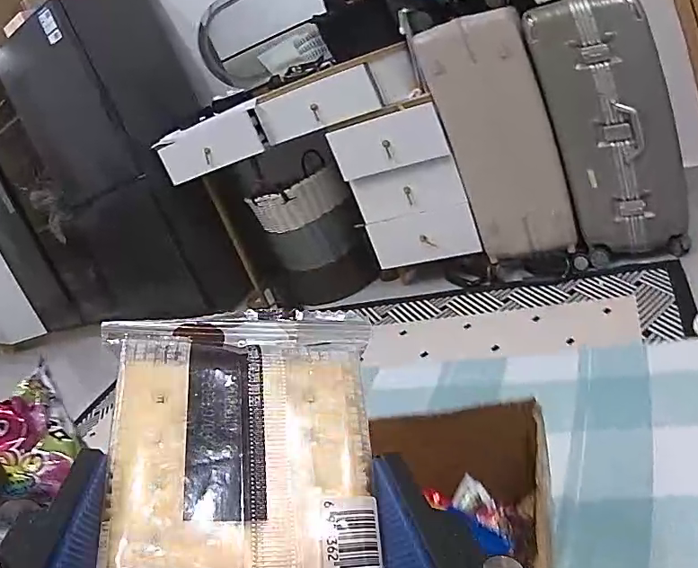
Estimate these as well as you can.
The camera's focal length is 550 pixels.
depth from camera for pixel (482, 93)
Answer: 142.6 cm
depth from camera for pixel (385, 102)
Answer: 156.7 cm
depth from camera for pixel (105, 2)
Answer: 187.5 cm
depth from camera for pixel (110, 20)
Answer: 189.3 cm
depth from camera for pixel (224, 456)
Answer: 10.9 cm
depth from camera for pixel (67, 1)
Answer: 171.4 cm
